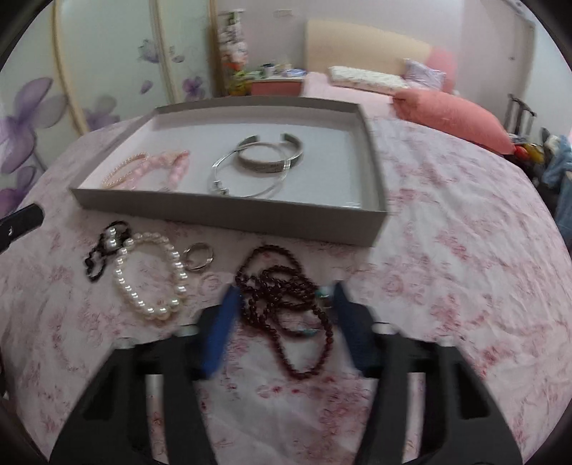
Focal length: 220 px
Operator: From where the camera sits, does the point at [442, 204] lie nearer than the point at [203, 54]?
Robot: yep
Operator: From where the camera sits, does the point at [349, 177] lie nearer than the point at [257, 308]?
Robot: nope
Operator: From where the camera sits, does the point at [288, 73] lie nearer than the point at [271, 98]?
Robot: nope
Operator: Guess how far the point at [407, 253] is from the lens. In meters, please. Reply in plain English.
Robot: The camera sees the point at [407, 253] at a depth of 0.140 metres.
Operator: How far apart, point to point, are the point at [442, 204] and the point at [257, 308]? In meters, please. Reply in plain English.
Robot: A string stretched from the point at [442, 204] to the point at [257, 308] would measure 0.187 metres.
